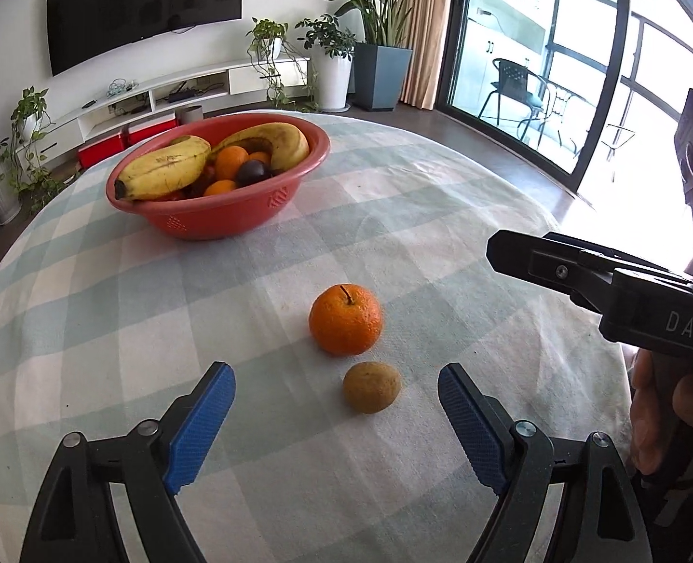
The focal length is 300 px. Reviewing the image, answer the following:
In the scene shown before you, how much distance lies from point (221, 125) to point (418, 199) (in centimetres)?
22.4

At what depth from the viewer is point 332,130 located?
1.289 ft

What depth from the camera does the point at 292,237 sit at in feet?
0.73

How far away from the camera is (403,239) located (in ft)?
0.76

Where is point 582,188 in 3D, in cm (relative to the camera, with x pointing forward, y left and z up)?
(151.7, -164.9, 64.9)

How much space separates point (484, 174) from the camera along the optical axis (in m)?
0.34

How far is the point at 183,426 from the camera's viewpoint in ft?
0.22

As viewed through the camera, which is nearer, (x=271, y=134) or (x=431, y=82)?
(x=271, y=134)

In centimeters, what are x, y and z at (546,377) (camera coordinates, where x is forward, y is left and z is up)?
(15.4, -13.0, -6.1)

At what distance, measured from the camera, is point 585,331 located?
181mm

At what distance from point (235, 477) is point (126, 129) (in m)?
2.16

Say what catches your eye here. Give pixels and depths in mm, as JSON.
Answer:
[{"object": "red bowl", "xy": [229, 210], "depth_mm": 178}, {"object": "small brown fruit", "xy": [372, 387], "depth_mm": 130}]

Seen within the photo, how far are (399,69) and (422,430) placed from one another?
236.4 centimetres

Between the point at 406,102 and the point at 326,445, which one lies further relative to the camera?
the point at 406,102

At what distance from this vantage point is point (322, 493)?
0.11 m

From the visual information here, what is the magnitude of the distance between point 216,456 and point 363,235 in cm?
18.2

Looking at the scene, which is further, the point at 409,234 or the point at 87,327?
the point at 409,234

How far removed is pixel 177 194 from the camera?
18.5 centimetres
